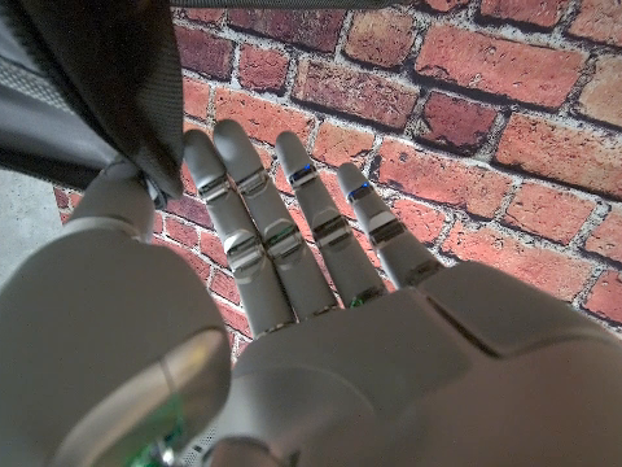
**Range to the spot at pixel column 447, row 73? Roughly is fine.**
40 cm

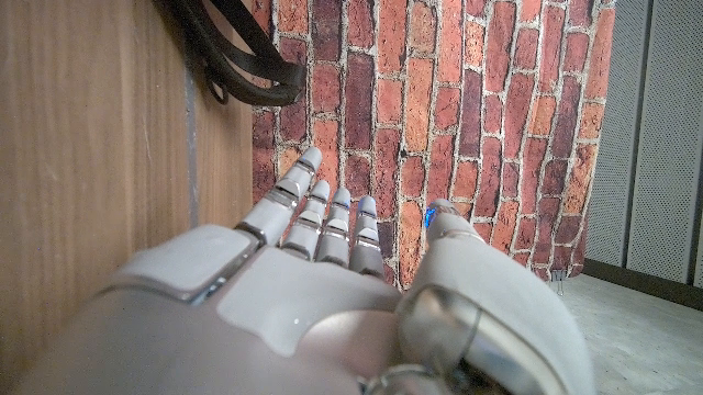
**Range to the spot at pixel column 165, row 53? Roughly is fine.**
19 cm

